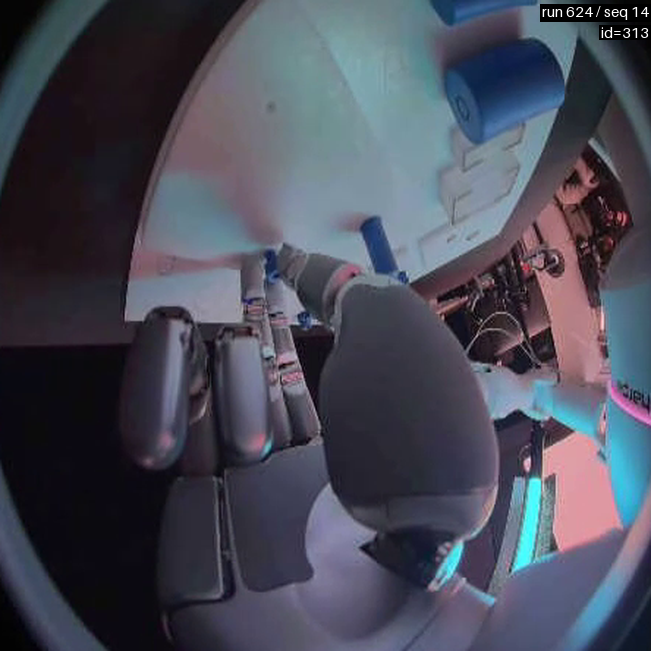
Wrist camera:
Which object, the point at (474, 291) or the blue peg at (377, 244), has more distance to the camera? The more distant is the point at (474, 291).
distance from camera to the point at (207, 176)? Roughly 74 mm from the viewpoint.
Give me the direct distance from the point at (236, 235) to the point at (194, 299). 83 mm
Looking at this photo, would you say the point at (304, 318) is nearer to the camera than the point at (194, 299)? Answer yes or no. no
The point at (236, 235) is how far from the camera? 117 mm from the camera.
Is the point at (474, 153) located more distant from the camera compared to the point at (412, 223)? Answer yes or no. no
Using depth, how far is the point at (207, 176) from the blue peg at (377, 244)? Approximately 107 mm.
